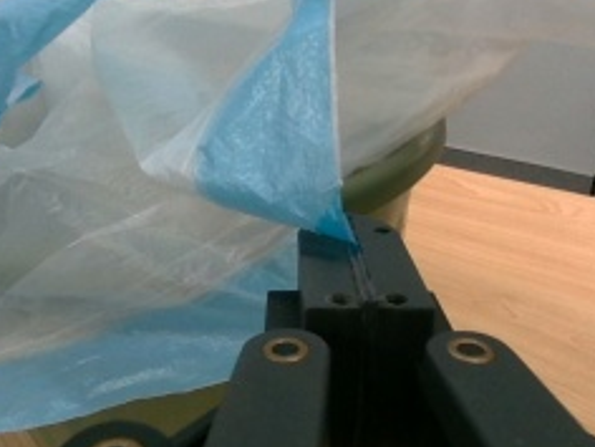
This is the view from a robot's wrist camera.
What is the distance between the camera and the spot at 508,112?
It's 182.3cm away.

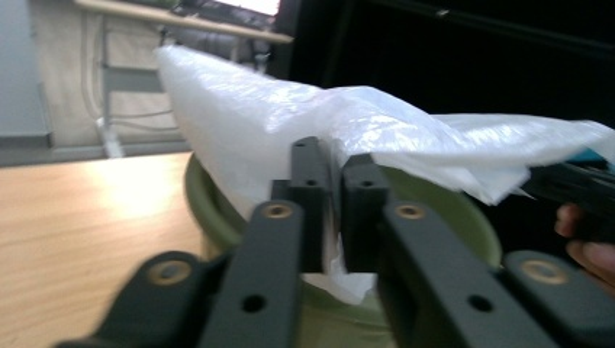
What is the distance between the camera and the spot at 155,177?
It's 50.9cm away.

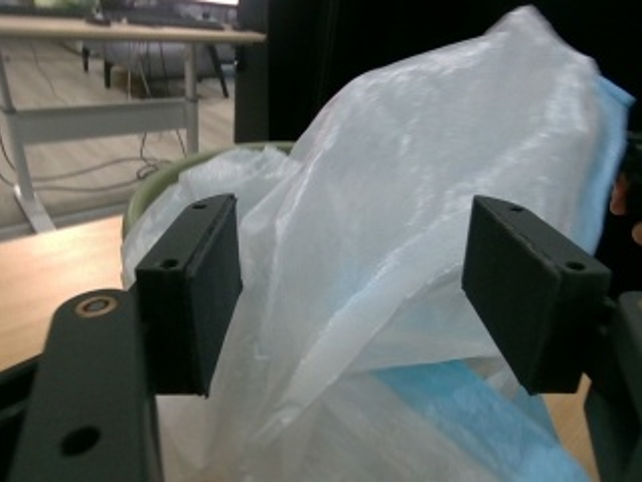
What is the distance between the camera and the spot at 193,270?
It's 7.9cm away.

